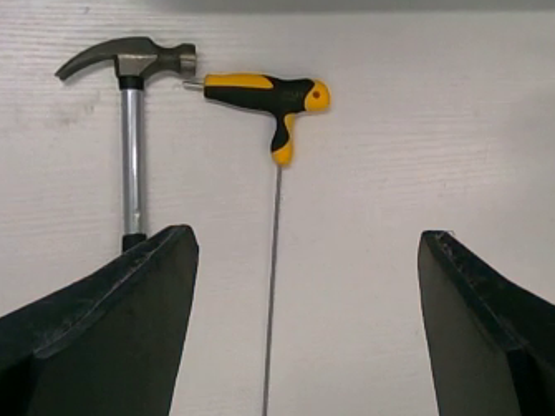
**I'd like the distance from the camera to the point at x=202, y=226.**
It's roughly 40.5 cm from the lens.

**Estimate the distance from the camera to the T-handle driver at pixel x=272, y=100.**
The T-handle driver at pixel x=272, y=100 sits about 39.6 cm away.

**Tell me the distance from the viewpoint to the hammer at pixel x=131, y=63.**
That's 38.3 cm.

